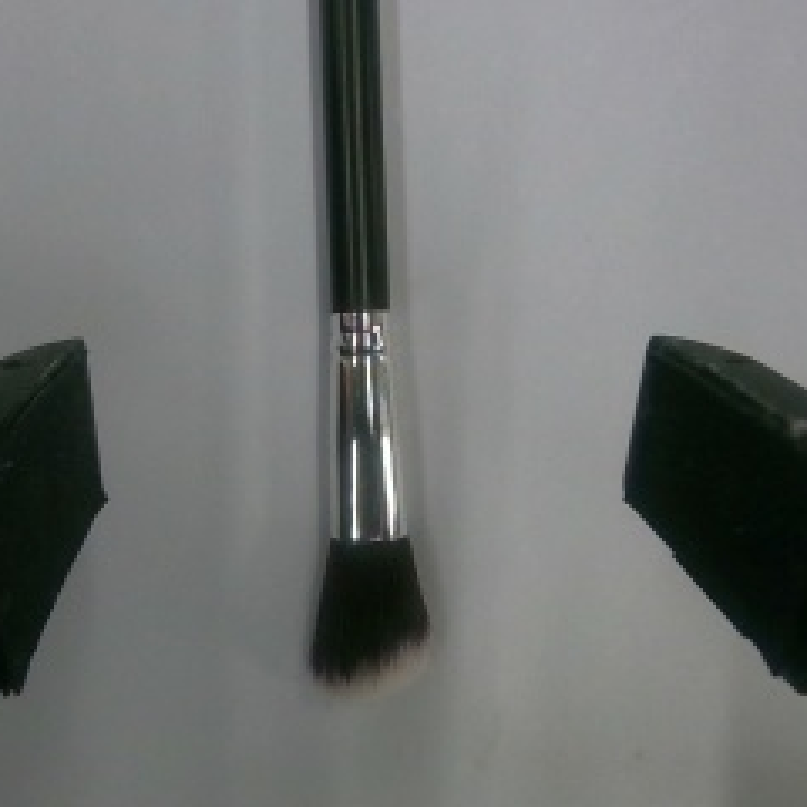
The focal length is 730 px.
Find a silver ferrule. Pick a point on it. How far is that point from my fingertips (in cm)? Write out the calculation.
Where the fingertips would meet: at (369, 446), depth ≈ 11.2 cm
Silver ferrule: at (368, 512), depth ≈ 15.5 cm
Forward = object depth − fingertip depth = 15.5 − 11.2 = 4.3 cm
Right of the fingertips ≈ 0.3 cm
Down from the fingertips ≈ 1.7 cm
Total distance = √(forward² + right² + down²) = √(4.3² + 0.3² + 1.7²) = 4.6 cm
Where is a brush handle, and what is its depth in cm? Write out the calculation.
Position in the image: (341, 89)
Edges: (328, 157), (382, 155)
Apparent size = √((382 − 328)² + (157 − 155)²) = 54 px
Actual size ≈ 1.1 cm
Distance from the camera = focal length × actual size / apparent size = 730 × 1.1 / 54 = 14.9 cm
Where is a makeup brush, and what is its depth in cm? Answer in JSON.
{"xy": [368, 633], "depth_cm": 15.4}
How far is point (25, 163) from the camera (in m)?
0.150
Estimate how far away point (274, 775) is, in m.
0.160
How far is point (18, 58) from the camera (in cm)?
14.9
